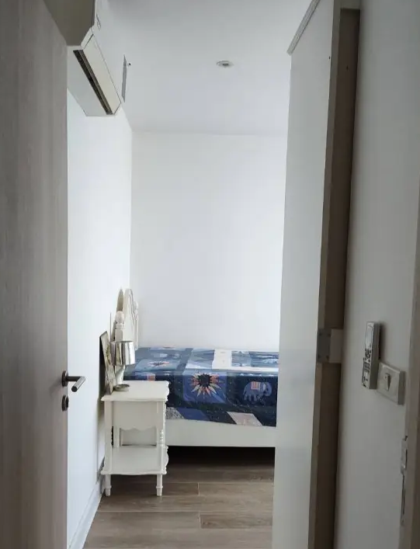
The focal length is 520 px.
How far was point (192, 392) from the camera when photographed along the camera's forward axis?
3.38 meters

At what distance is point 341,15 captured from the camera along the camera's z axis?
4.59 feet

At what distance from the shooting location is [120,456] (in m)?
2.95

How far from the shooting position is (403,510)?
90 centimetres

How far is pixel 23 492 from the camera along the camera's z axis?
48.1 inches

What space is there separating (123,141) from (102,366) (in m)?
1.84

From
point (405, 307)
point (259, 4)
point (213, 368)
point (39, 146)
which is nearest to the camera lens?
point (405, 307)

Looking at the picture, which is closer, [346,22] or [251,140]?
[346,22]

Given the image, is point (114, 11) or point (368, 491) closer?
point (368, 491)

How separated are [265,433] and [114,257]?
5.30 ft

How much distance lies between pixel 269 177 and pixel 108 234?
1.96m

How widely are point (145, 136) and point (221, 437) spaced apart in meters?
2.78

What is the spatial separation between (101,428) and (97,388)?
0.28 meters

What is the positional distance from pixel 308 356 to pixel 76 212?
1332 mm

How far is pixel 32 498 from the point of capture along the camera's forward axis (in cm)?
128

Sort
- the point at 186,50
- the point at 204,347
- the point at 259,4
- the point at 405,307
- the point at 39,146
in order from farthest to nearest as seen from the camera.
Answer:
the point at 204,347 → the point at 186,50 → the point at 259,4 → the point at 39,146 → the point at 405,307

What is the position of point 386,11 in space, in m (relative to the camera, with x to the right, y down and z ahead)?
(0.39, -0.59, 1.22)

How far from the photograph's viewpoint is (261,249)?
4.79 m

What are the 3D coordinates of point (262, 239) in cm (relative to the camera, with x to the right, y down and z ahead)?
(48, -31, 479)

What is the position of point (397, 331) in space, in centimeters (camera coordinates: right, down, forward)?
(38, 12, 106)

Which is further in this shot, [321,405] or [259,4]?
[259,4]

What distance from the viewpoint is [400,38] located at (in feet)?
3.64

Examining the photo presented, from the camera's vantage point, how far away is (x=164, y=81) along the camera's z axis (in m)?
3.35
